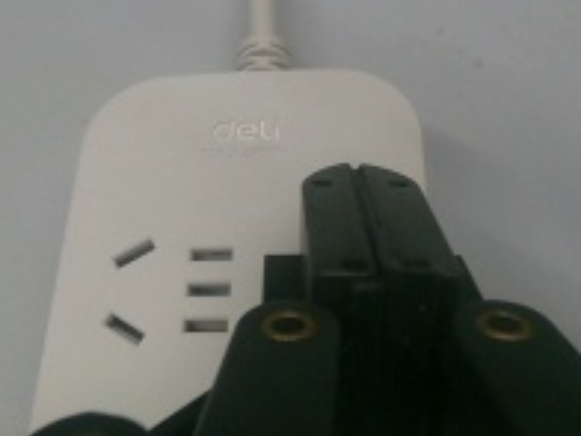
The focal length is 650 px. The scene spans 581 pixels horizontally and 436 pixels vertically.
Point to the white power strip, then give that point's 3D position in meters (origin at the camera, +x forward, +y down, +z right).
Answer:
(229, 256), at (0.116, 0.007, -0.011)

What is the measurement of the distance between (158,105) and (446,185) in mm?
70

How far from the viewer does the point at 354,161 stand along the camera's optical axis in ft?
0.390

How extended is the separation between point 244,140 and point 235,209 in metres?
0.019

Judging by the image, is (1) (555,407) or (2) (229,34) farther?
(2) (229,34)

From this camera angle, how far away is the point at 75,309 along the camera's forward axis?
0.121 meters

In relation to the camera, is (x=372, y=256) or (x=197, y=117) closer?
(x=372, y=256)

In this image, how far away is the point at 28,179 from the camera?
16.5cm

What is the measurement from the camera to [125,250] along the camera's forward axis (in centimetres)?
12.6

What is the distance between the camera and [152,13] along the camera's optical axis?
185 millimetres

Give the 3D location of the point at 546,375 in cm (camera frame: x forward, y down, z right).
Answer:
(6.4, 1.5, 2.5)

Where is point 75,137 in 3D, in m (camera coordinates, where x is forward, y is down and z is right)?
(0.169, -0.021, -0.057)

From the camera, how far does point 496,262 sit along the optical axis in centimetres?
14.6

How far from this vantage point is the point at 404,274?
0.076 meters

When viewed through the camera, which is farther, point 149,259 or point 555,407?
point 149,259

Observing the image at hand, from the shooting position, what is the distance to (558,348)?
0.068 m

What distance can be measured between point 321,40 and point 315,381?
0.129m
